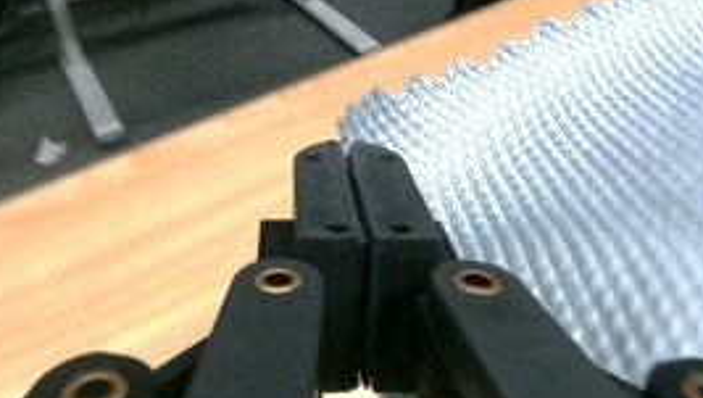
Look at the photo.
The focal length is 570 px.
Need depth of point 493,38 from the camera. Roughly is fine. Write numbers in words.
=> forty-nine centimetres
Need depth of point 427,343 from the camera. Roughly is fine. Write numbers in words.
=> eight centimetres
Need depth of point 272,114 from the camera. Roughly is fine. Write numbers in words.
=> forty-one centimetres
